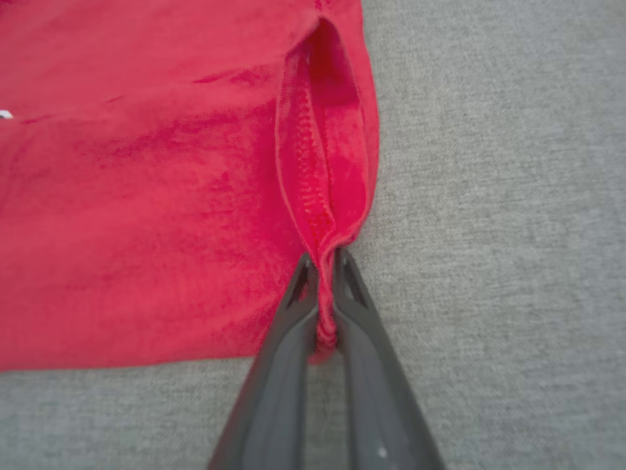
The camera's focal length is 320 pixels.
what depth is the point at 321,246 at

Around 9.1 centimetres

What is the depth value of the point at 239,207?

Around 10.1 centimetres

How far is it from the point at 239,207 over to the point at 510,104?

Around 10.2 centimetres

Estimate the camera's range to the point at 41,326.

Around 9.4 centimetres

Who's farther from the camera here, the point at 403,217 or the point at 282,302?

The point at 403,217

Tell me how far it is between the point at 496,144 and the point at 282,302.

Around 8.8 centimetres

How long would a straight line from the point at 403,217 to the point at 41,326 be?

Around 11.5 centimetres

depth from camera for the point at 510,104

Around 11.4 centimetres

